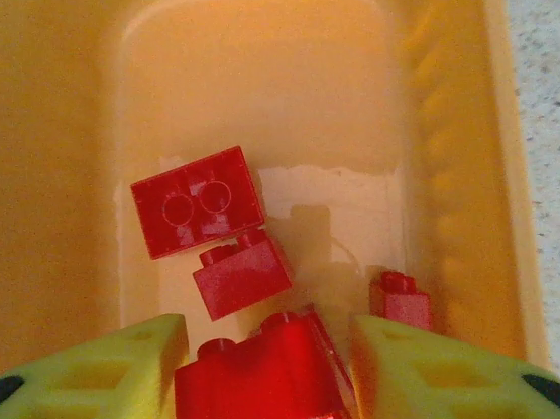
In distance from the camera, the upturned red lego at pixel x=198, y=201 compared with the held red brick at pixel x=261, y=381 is farther.
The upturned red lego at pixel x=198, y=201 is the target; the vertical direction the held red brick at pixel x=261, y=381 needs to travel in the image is up.
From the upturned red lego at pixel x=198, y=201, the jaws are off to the right as seen in the photo.
